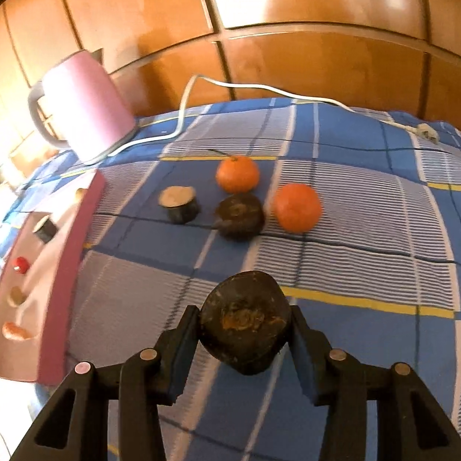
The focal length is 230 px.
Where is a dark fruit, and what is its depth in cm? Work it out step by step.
Location: (246, 312)
Endpoints: (208, 294), (284, 343)
Apparent span = sqrt((284 - 208)**2 + (343 - 294)**2) = 90 px
Physical span ~ 4.1 cm
Depth = focal length * physical span / apparent span = 230 * 4.1 / 90 = 10.5 cm
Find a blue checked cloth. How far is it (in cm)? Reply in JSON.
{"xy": [419, 266], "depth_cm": 13.6}
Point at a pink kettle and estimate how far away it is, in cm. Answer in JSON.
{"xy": [95, 122], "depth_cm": 30.4}
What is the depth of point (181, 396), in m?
0.11
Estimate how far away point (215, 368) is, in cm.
12.4
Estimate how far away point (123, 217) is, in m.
0.23
